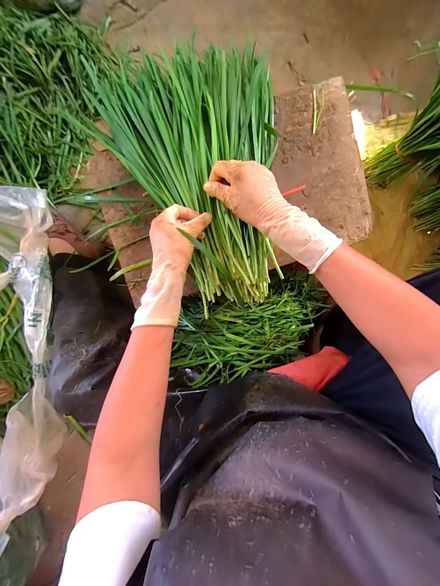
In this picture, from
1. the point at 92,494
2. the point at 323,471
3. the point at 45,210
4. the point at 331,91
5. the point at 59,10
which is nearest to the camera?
the point at 323,471

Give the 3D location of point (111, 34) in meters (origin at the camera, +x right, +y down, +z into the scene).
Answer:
(-0.342, -0.816, 0.724)

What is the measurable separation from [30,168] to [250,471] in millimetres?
938

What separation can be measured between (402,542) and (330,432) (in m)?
0.12

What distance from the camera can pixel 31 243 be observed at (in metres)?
0.46

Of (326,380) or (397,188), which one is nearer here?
(326,380)

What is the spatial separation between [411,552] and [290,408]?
0.18 m

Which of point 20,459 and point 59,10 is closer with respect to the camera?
point 20,459

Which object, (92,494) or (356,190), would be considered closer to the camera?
(92,494)

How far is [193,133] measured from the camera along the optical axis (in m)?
0.37

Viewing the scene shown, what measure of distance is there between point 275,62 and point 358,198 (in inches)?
24.42

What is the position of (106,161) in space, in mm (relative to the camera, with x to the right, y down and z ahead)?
(-206, -239, 419)

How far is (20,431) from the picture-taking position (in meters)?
0.42

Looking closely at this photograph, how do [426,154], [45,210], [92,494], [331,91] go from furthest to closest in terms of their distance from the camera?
1. [426,154]
2. [45,210]
3. [331,91]
4. [92,494]

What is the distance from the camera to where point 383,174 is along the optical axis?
68.5cm

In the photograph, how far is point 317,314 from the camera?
0.71 meters

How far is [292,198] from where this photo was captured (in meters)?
0.43

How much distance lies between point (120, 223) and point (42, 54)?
667 millimetres

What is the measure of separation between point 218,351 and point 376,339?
327 mm

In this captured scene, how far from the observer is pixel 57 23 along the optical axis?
2.155 ft

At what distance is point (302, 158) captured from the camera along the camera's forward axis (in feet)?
1.39

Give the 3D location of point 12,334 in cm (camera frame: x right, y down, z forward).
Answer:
(-44.2, 8.8, 48.9)

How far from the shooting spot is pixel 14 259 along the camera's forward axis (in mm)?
441
